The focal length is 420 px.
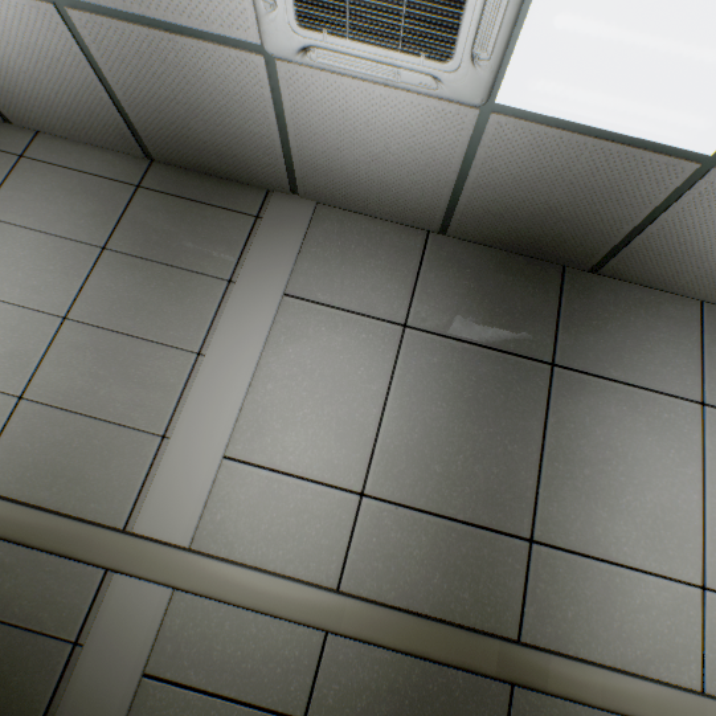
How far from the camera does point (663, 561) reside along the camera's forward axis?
7.17ft

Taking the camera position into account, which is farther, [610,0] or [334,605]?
[334,605]

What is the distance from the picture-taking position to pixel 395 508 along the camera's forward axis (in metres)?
2.25

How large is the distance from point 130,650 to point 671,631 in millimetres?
2617

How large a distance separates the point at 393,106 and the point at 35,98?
225 cm

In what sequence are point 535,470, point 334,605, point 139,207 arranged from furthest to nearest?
point 139,207 > point 535,470 > point 334,605

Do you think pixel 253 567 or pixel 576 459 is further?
pixel 576 459

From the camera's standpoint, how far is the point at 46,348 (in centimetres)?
248

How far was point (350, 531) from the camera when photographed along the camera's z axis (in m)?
2.22

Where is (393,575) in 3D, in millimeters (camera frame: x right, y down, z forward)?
(187, 1092, 2159)

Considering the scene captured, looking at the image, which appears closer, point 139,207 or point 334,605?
point 334,605

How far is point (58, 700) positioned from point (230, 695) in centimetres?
75

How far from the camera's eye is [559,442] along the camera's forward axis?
2364 millimetres

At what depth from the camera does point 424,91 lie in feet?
5.87

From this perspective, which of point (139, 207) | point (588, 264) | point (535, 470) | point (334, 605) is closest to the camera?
point (334, 605)

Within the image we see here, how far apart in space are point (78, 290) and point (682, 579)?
372 cm

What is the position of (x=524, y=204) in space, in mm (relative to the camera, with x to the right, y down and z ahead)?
(929, -851, 2281)

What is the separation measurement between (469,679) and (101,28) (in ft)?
11.6

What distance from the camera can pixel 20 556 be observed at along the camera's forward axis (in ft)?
7.11

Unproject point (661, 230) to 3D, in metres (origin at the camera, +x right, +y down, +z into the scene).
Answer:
(1.63, -0.68, 2.18)

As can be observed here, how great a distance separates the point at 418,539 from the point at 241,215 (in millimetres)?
2229

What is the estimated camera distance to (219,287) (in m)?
2.61

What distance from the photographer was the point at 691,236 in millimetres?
2152
